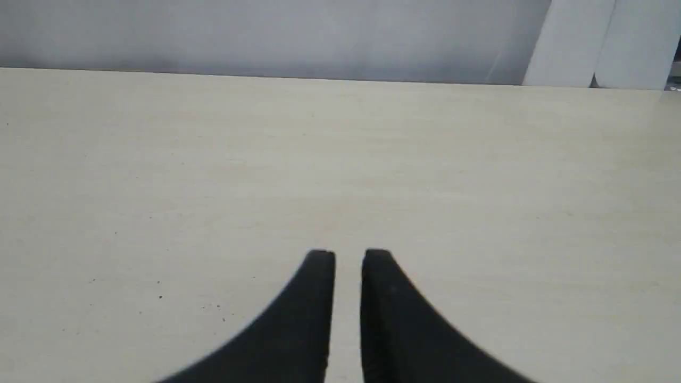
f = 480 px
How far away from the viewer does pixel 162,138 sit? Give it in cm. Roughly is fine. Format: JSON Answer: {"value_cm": 52}
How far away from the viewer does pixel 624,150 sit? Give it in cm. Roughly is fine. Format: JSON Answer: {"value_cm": 55}
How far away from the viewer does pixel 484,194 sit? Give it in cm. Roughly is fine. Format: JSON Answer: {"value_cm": 46}
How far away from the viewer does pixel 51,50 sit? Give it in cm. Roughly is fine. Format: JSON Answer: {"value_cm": 66}
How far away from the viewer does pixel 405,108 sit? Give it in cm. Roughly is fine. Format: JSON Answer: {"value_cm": 62}
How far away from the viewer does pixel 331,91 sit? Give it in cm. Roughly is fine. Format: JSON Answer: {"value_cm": 65}
